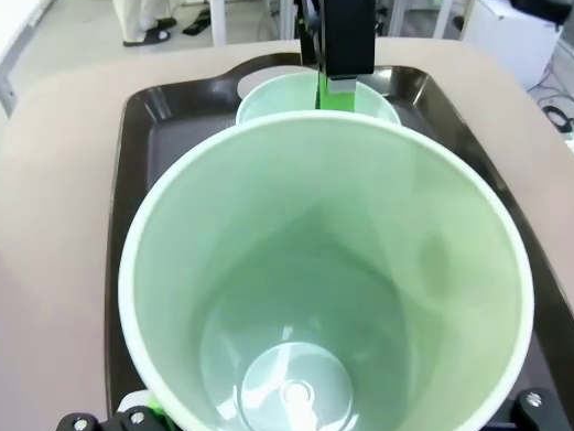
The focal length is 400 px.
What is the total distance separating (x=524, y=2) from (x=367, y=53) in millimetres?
1988

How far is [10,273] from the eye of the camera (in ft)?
0.800

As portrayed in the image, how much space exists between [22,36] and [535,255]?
3.090 metres

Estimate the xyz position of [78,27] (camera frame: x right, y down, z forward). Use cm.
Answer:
(-138.9, -124.7, 220.0)

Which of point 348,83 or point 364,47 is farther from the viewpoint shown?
point 348,83

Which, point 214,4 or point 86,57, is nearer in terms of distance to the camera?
point 214,4

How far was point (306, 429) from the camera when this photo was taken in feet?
0.527

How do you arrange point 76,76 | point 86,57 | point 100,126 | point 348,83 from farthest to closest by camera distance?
point 86,57, point 76,76, point 100,126, point 348,83

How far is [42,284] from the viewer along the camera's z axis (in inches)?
9.51

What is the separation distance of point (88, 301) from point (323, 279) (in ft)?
0.554

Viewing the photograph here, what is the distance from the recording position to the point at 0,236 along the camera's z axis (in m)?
0.262

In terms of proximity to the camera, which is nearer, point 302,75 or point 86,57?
point 302,75

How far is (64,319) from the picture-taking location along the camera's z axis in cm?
22.9

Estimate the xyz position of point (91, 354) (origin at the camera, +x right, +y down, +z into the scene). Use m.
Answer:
(-0.121, 0.087, 0.218)

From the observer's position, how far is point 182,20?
2.180 meters

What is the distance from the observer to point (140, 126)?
0.321 metres

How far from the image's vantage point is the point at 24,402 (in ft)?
0.629

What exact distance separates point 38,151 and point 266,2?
242.5 centimetres

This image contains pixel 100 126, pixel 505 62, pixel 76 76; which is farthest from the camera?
pixel 505 62

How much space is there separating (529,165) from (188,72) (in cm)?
35.8

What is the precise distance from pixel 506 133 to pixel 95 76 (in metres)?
0.443

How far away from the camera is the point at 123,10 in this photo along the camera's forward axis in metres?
1.840

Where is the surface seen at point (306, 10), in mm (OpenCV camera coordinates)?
(12, -121, 215)
